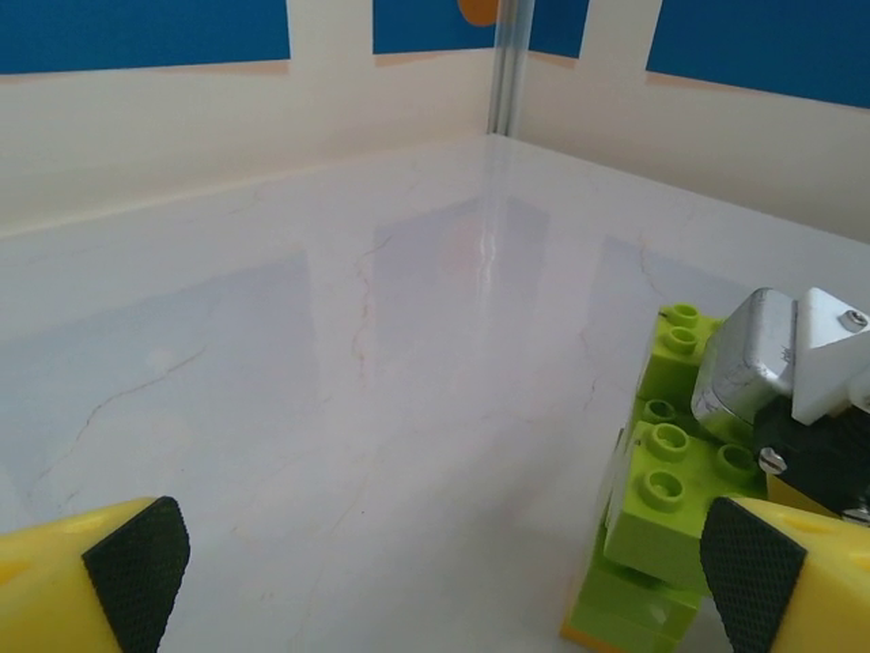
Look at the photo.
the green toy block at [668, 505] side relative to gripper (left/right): right
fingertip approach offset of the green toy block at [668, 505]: 0.033m
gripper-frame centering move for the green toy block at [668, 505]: right: 0.057m, down: 0.028m
